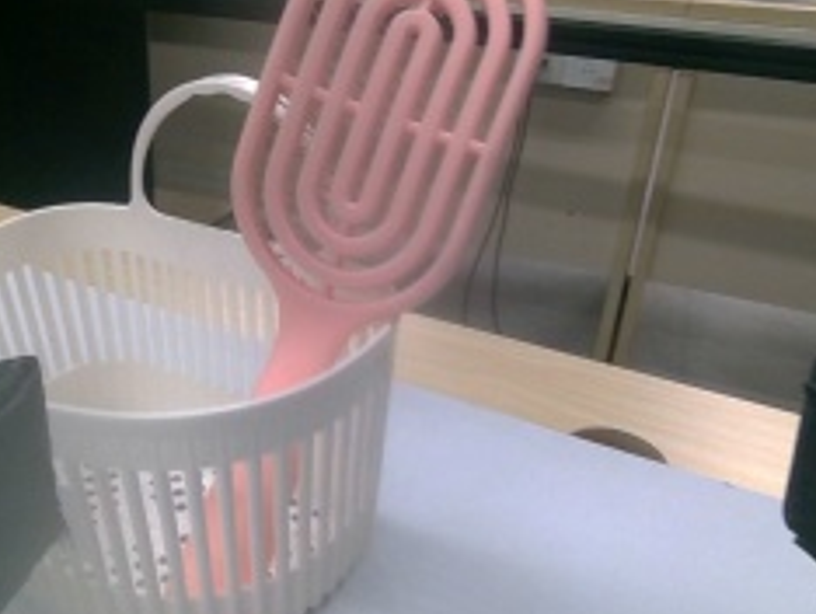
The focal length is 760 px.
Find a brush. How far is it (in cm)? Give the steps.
Location: (395, 141)
Endpoints: (249, 119), (487, 201)
Span in pixels = sqrt((487 - 249)^2 + (201 - 119)^2) = 252 px
Physical span: about 7.2 cm
Depth = focal length * physical span / span in pixels = 760 * 7.2 / 252 = 21.7 cm
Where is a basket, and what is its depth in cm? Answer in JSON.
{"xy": [130, 490], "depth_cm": 19.5}
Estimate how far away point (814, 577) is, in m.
0.27
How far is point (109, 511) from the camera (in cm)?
20.0
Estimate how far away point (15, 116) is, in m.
1.48
